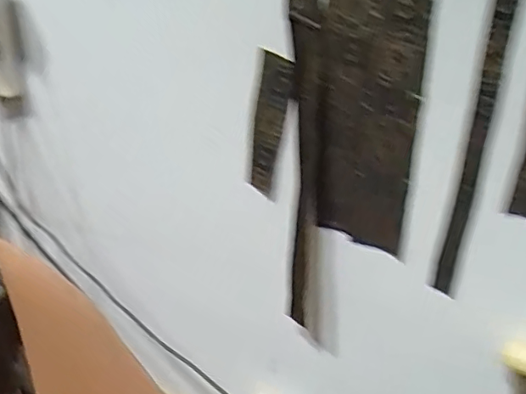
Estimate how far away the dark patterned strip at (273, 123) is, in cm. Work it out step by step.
Opposite edges: (279, 55), (263, 194)
Real span: about 17.1 cm
Span in the image = sqrt((279 - 263)^2 + (194 - 55)^2) = 140 px
Focal length: about 520 px
Distance = focal length * real span / span in the image = 520 * 17.1 / 140 = 63.5 cm
